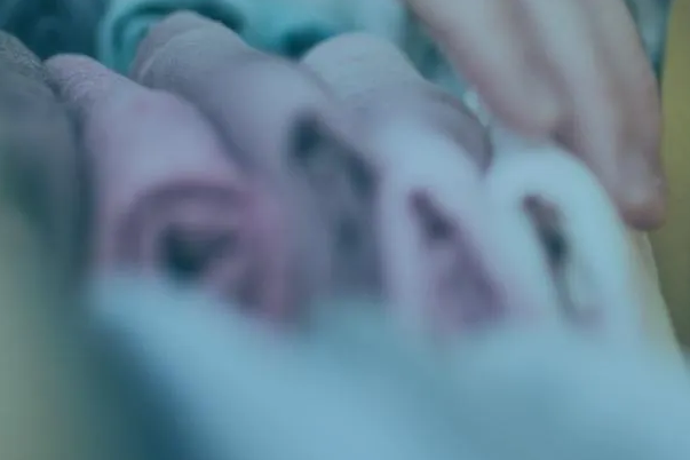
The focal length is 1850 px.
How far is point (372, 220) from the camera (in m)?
0.331
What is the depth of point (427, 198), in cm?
32.9
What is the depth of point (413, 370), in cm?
29.5
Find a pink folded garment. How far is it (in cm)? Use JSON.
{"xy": [279, 141], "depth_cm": 33.6}
